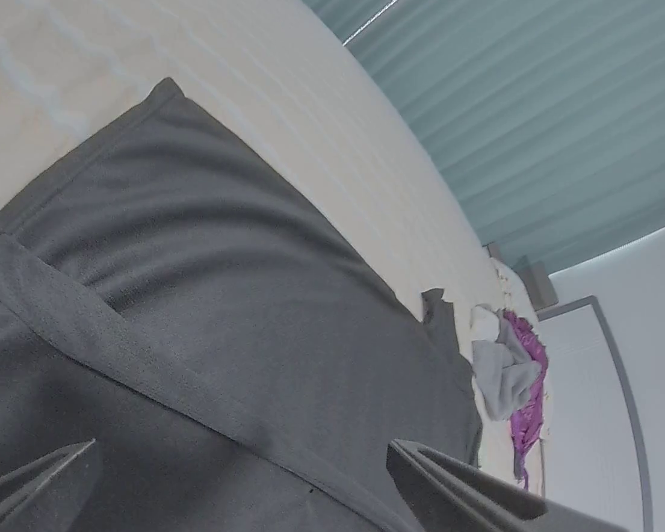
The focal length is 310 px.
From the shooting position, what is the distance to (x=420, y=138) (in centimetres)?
158.8

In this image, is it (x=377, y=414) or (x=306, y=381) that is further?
(x=377, y=414)

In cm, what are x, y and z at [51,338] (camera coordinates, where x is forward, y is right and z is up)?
(9.1, -11.3, -2.8)

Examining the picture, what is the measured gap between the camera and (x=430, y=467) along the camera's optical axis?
0.250ft

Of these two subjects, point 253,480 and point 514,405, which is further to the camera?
point 514,405

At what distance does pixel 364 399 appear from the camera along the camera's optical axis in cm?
25.4

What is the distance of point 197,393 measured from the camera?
0.459 feet

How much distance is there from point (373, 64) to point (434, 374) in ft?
4.817

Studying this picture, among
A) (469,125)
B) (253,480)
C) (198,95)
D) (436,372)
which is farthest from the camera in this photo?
(469,125)

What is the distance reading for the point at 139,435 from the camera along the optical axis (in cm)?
10.7

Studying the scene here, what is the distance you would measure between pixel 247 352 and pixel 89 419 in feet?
0.318

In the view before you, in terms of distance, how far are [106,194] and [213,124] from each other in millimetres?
125

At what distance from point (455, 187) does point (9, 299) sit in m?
1.890

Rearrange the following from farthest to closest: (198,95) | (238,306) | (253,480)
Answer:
1. (198,95)
2. (238,306)
3. (253,480)

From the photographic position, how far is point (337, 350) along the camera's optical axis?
0.250m

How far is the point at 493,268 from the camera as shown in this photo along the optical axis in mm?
1459

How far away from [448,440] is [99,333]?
416mm

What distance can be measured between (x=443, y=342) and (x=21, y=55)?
55.6cm

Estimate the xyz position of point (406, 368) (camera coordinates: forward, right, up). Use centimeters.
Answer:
(33.6, 8.4, -10.8)

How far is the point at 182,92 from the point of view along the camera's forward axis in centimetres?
21.8

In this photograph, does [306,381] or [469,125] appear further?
[469,125]

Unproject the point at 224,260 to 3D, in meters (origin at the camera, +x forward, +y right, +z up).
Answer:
(0.189, -0.067, 0.004)

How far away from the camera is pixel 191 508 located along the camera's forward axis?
0.111 metres
